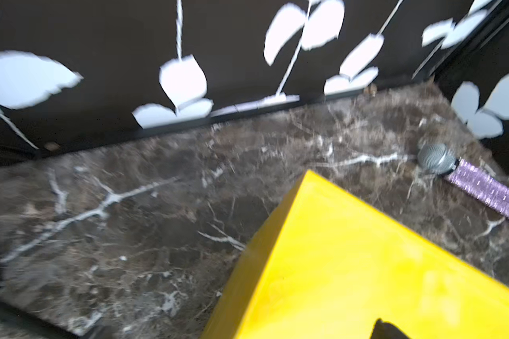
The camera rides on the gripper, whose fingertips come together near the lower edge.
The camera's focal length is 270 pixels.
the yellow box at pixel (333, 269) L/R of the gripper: right
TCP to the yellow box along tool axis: 7 centimetres
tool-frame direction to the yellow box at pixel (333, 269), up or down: down
